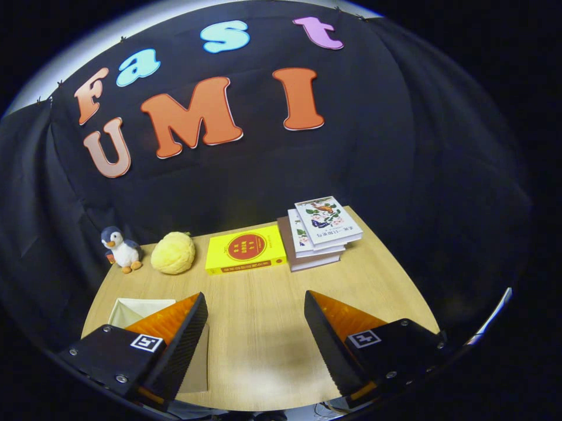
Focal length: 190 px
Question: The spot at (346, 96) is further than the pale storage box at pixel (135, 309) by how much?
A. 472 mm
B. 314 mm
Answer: B

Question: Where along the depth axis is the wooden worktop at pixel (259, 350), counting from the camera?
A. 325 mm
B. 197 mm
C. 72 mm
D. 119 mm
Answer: A

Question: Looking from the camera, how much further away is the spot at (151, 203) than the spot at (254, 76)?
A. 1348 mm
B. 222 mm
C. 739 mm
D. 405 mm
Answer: B

